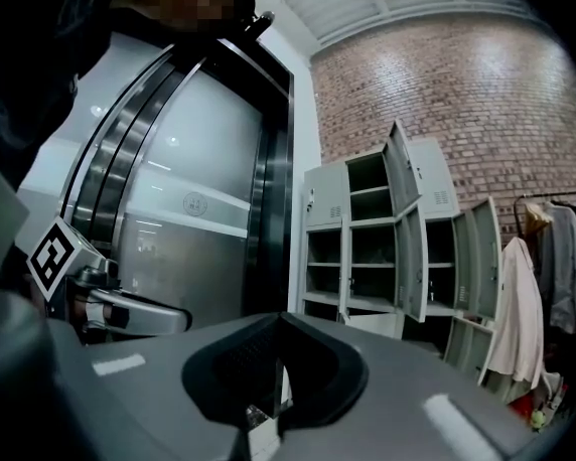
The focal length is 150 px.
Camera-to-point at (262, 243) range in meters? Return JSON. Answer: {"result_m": 0.998}
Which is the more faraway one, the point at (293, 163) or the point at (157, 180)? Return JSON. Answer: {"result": "point at (293, 163)"}
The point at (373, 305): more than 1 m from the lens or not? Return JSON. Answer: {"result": false}
